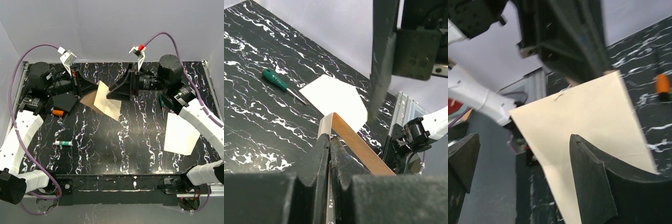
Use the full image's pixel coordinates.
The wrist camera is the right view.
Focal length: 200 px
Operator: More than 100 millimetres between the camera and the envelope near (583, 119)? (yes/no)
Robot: yes
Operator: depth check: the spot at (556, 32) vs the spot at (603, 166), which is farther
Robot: the spot at (556, 32)
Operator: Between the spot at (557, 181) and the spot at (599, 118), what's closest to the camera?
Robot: the spot at (599, 118)
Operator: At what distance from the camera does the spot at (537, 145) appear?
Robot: 181 millimetres
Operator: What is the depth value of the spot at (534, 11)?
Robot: 172 millimetres
